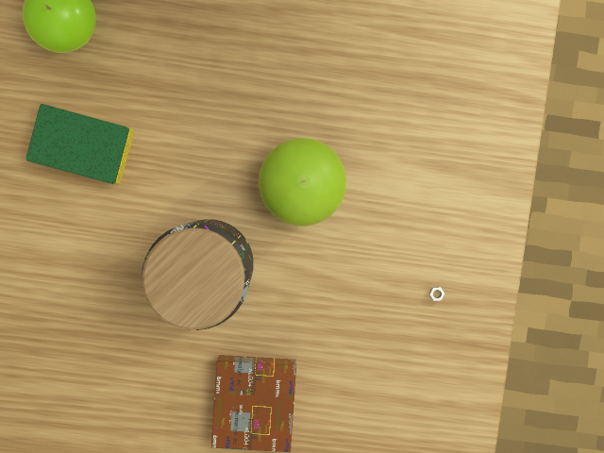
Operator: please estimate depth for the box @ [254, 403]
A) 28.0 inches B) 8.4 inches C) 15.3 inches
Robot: A)
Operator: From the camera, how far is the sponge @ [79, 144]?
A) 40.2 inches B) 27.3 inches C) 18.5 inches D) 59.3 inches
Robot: B)
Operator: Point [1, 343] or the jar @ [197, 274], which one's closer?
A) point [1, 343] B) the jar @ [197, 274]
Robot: B)
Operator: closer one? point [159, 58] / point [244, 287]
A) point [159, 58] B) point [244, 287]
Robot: B)
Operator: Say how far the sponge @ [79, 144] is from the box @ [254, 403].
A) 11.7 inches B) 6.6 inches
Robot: A)
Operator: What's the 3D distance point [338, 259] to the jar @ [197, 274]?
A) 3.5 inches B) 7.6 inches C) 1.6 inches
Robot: B)
